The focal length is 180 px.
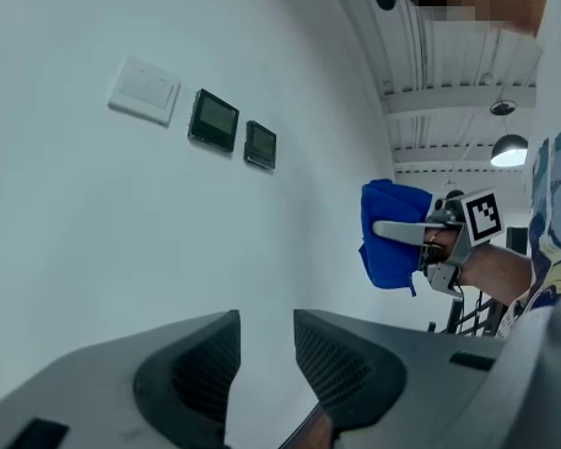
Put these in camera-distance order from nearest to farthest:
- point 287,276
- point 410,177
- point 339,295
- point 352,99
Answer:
1. point 287,276
2. point 339,295
3. point 352,99
4. point 410,177

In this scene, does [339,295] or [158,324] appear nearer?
[158,324]

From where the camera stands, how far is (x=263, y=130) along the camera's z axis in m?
0.35

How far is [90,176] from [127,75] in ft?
0.47

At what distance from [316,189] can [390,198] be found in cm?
31.7

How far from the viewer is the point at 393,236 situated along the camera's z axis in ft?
0.80

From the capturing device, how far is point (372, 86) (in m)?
1.55

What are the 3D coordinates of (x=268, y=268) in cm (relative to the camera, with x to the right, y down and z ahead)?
(-2.6, 9.4, 39.3)

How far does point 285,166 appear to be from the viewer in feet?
1.42

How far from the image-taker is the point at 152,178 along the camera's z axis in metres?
0.21

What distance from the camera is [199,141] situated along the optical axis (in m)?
0.26

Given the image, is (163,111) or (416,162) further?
(416,162)

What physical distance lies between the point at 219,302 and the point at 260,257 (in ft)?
0.40

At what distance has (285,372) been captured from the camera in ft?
1.51

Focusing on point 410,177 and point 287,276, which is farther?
point 410,177

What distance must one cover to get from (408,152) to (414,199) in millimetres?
2918

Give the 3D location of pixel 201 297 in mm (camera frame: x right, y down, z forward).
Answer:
(-124, 119, 270)

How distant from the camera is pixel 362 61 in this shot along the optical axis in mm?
1265

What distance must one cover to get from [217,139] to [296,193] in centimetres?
25.0

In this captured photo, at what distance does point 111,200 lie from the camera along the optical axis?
0.17 meters

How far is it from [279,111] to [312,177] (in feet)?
0.69

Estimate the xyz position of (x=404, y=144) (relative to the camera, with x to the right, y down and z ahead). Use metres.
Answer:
(1.804, -1.137, 2.316)

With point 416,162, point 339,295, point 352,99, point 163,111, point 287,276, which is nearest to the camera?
point 163,111
